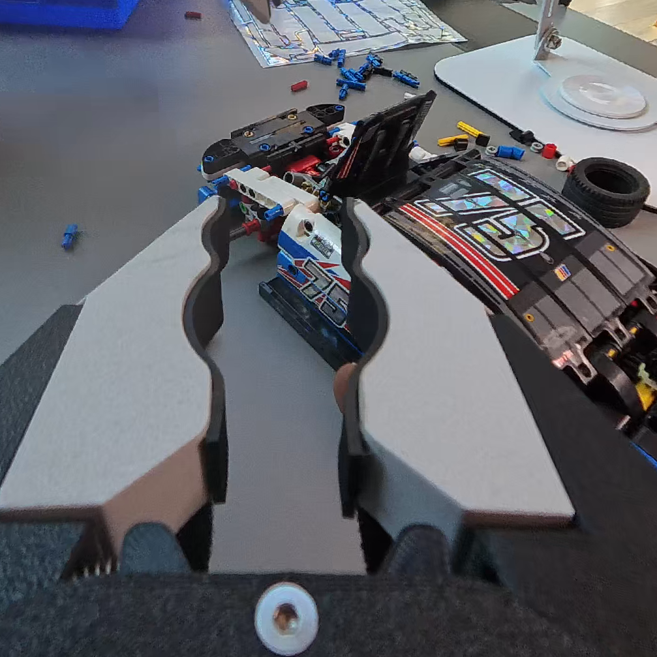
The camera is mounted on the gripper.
**Question:** Between the surface at (x=520, y=443) and the surface at (x=144, y=187), what's the distance?
A: 415 millimetres
B: 289 millimetres
**Answer:** B: 289 millimetres

**Question:** Quick one: depth of the surface at (x=116, y=402)?
A: 147 millimetres
B: 283 millimetres
C: 545 millimetres
D: 76 millimetres
**Answer:** D: 76 millimetres

**Question:** How far back from the lens is the surface at (x=604, y=100)?
A: 237 millimetres
B: 394 millimetres
**Answer:** B: 394 millimetres

**Question:** How far away from the viewer does the surface at (x=346, y=66) sit?
A: 649 millimetres
B: 1001 millimetres
C: 420 millimetres
**Answer:** C: 420 millimetres

**Question:** Of the surface at (x=172, y=455) and the surface at (x=144, y=187), which is a longer way from the camera?
A: the surface at (x=144, y=187)
B: the surface at (x=172, y=455)
**Answer:** A: the surface at (x=144, y=187)

